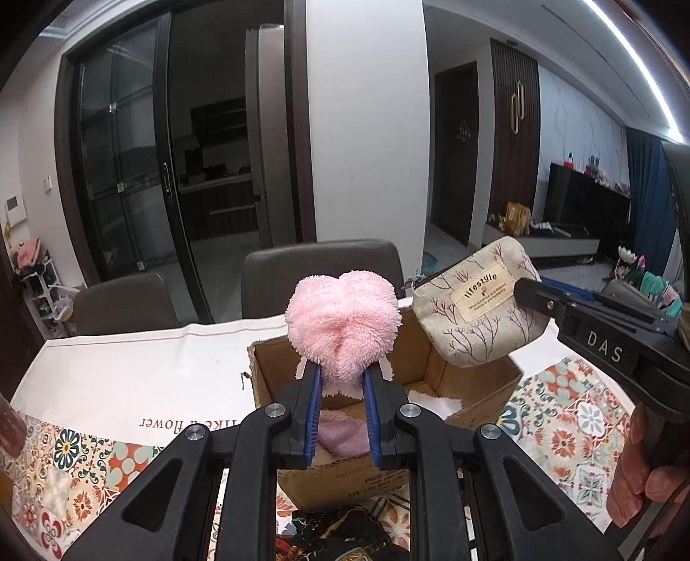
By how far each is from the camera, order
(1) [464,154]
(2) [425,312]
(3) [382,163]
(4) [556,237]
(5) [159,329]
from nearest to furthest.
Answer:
(2) [425,312], (5) [159,329], (3) [382,163], (4) [556,237], (1) [464,154]

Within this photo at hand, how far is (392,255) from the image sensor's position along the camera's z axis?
59.9 centimetres

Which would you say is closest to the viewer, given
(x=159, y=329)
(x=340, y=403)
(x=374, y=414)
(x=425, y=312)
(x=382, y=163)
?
(x=374, y=414)

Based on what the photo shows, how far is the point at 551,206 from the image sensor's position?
2.089 meters

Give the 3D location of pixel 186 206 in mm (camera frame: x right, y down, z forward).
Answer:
(-1947, -1092, 2771)

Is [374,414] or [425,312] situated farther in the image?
[425,312]

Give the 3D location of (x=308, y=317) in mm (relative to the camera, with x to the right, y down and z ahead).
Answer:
(-15, 11, 118)

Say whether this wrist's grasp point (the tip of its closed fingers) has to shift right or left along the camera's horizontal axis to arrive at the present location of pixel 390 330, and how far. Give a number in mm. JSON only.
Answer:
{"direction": "right", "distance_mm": 22}

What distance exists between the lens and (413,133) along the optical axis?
1089 millimetres

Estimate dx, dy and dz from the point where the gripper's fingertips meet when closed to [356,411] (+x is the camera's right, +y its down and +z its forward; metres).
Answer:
(0.020, 0.128, 0.211)

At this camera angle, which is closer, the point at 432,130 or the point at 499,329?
the point at 499,329

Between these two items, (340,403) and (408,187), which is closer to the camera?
(340,403)

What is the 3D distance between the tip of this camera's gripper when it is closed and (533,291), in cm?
12.4

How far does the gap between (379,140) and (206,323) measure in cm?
147.9

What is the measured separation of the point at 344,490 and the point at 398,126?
133.1 centimetres

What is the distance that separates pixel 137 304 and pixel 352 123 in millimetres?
1105

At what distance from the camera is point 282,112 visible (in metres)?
1.085

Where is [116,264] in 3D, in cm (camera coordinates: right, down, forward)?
(-145.5, -18.9, 124.4)

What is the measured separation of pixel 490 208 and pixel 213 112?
332.5 centimetres

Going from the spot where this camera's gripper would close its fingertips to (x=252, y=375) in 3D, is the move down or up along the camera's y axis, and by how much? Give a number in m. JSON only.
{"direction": "down", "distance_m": 0.038}

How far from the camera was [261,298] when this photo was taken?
0.570 m

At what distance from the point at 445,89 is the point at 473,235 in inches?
73.33

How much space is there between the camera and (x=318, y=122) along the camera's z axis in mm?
1009

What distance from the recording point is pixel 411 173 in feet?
3.936

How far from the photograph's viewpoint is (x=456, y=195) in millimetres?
2757

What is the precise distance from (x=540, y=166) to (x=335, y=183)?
2393 mm

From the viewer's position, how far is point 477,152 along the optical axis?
2.166 metres
